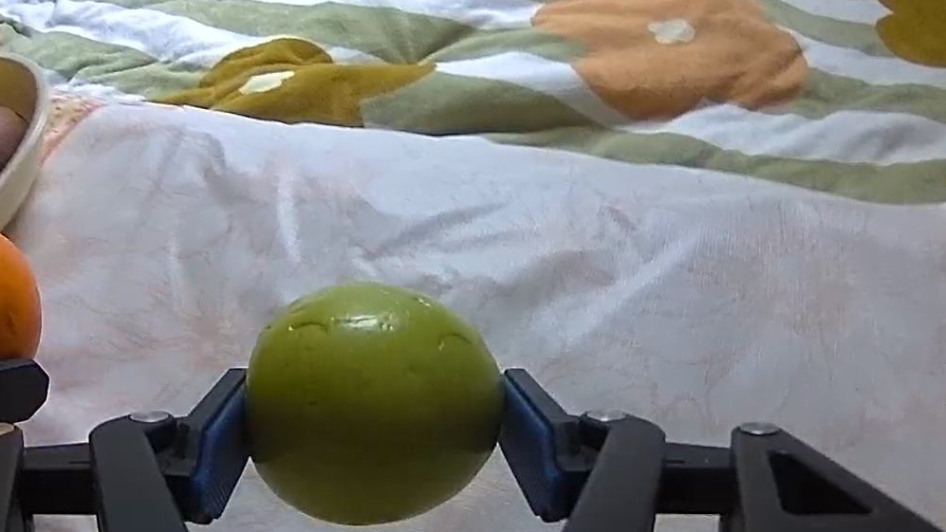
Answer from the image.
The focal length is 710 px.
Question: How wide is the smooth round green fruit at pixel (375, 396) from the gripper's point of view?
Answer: Somewhere near 4.6 cm.

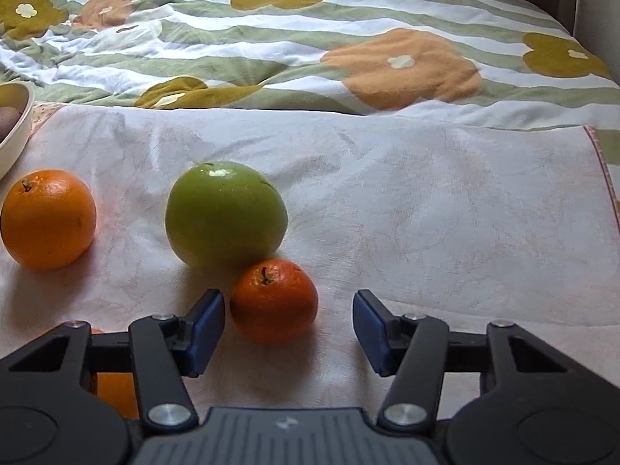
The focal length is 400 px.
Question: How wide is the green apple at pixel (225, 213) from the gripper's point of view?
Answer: Somewhere near 5.4 cm.

